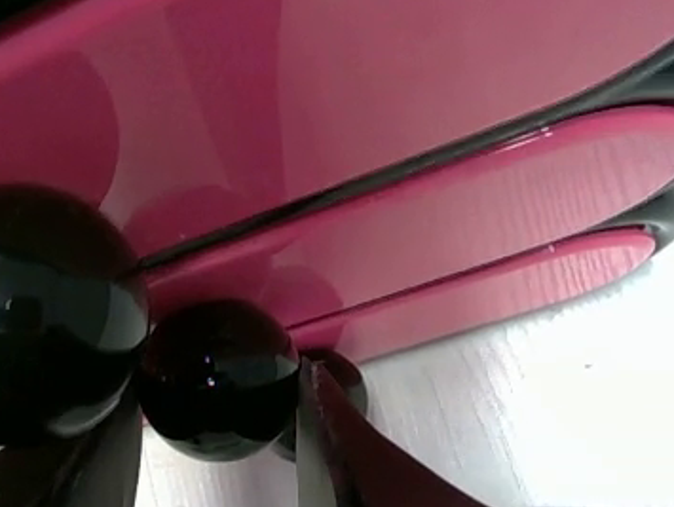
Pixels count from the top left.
Please tell me the depth of the larger knob located at [10, 310] as seen from the camera. No need to be exact. Answer: The larger knob located at [10, 310] sits about 3 inches away.
Which is the far one, the spot at [642, 147] or the spot at [458, 378]? Answer: The spot at [458, 378] is the farther one.
Determine the distance from the spot at [458, 378] to the larger knob located at [10, 310]. No need to be exact. Answer: ~6 inches
